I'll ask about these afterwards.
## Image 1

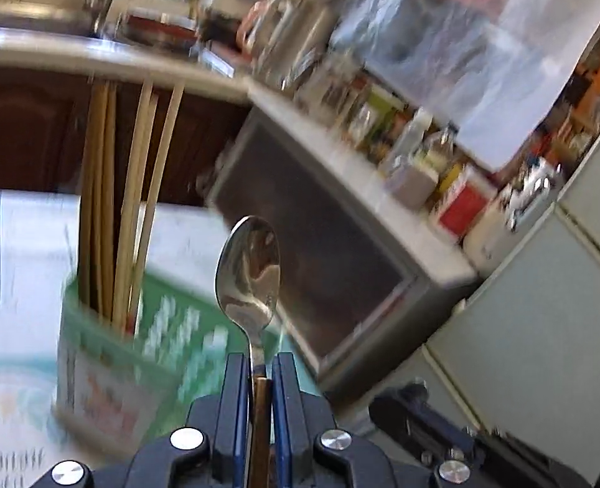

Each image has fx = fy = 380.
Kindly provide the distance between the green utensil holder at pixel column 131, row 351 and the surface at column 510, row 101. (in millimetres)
The distance of the green utensil holder at pixel column 131, row 351 from the surface at column 510, row 101 is about 937 mm.

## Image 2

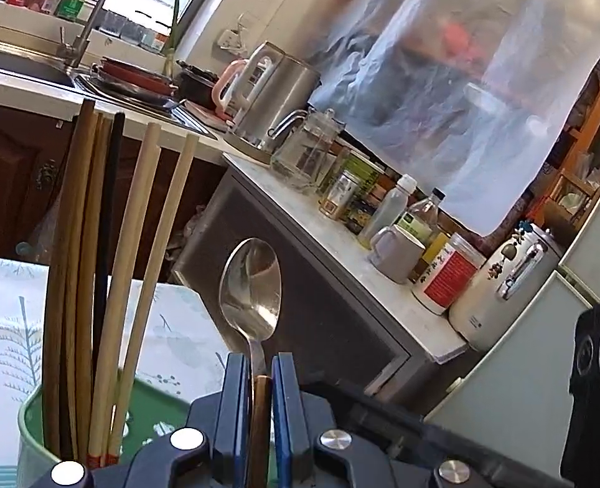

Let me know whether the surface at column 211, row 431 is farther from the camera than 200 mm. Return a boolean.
false

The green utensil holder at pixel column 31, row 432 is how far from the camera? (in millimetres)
Judging by eye, the green utensil holder at pixel column 31, row 432 is 106 mm from the camera.

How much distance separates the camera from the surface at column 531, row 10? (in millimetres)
From the lens, the surface at column 531, row 10 is about 816 mm away.

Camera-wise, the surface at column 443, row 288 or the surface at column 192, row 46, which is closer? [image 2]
Out of the surface at column 443, row 288 and the surface at column 192, row 46, closest to the camera is the surface at column 443, row 288.

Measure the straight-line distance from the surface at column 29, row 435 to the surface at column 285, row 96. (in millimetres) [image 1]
Measured point to point, the surface at column 29, row 435 and the surface at column 285, row 96 are 1114 mm apart.

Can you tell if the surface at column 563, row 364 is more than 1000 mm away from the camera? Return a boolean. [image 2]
false

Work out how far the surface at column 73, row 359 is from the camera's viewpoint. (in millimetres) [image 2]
Relative to the camera, the surface at column 73, row 359 sits at a depth of 122 mm.

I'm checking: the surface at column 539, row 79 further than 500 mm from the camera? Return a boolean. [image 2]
true

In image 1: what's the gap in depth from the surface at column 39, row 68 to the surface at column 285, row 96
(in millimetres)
The distance from the camera to the surface at column 285, row 96 exceeds that to the surface at column 39, row 68 by 501 mm.

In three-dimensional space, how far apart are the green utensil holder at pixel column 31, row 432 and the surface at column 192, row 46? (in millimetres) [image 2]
The green utensil holder at pixel column 31, row 432 and the surface at column 192, row 46 sit about 1688 mm from each other.

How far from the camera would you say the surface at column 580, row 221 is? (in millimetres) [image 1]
In camera coordinates, the surface at column 580, row 221 has a depth of 462 mm.

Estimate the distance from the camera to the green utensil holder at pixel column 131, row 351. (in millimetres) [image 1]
Along the camera's viewing axis, the green utensil holder at pixel column 131, row 351 is 181 mm out.

